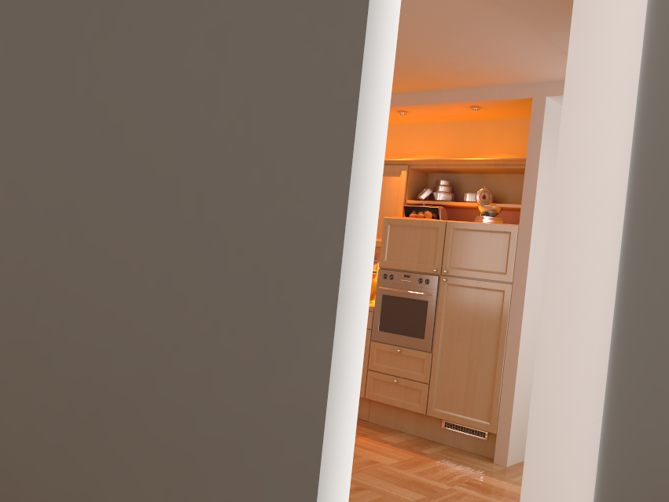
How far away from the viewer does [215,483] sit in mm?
1527

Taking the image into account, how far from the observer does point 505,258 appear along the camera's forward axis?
4.99 meters

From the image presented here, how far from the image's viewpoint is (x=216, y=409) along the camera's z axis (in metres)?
1.54

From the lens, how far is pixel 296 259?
1.41 m

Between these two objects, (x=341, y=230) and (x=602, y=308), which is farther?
(x=602, y=308)

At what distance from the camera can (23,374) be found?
2.12m

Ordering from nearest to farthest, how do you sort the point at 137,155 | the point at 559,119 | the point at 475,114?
1. the point at 137,155
2. the point at 559,119
3. the point at 475,114

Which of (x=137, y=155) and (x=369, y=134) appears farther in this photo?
(x=137, y=155)

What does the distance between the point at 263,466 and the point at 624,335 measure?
1474mm

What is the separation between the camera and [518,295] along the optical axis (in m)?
4.89

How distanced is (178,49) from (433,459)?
12.6 ft

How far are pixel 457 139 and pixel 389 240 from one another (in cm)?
111

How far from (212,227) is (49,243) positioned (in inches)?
29.3

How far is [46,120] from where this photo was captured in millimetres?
2130

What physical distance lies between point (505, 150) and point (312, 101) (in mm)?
4544

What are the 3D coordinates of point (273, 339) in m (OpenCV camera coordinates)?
(-0.12, 0.18, 1.44)

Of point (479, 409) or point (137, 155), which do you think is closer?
point (137, 155)

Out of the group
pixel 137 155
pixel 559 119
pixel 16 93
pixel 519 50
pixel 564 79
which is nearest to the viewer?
pixel 137 155

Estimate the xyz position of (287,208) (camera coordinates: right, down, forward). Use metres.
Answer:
(-0.10, -0.09, 1.44)

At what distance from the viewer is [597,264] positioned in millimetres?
2309

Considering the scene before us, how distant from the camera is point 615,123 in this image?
230 centimetres

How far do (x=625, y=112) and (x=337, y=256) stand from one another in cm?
141

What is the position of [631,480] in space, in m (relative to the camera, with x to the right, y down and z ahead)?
(1.10, 0.85, 2.56)
